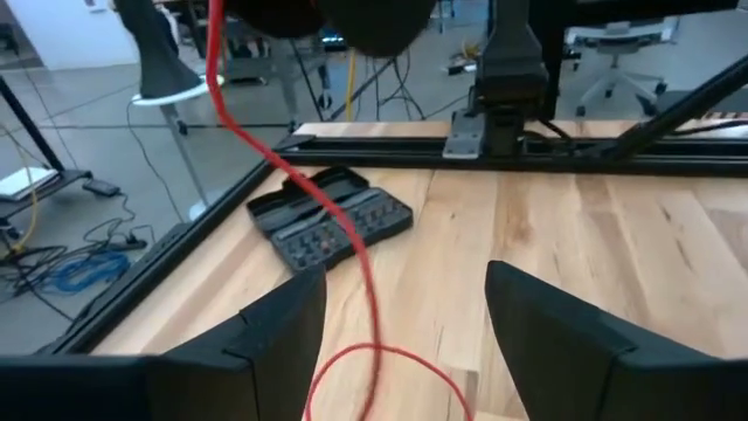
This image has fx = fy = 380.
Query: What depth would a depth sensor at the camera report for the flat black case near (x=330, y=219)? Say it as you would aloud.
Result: forty-six centimetres
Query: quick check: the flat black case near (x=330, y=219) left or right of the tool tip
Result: left
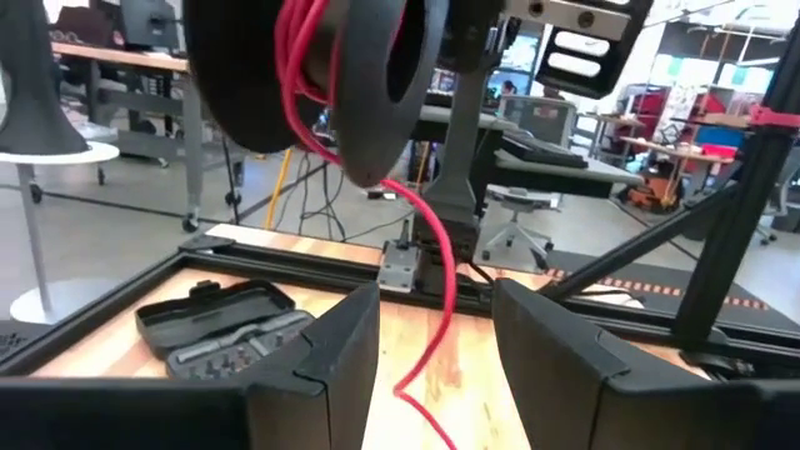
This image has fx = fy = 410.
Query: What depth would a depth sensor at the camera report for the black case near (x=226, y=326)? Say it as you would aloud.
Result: forty-five centimetres
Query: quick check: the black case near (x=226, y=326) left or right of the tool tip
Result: left
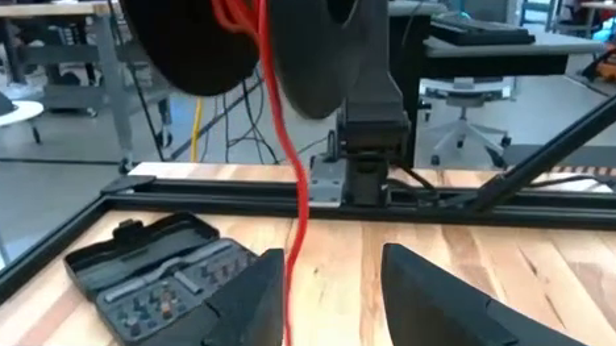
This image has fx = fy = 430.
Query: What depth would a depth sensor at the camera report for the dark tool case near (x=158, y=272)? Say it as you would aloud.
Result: forty-four centimetres
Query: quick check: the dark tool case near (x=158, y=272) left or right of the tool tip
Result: left
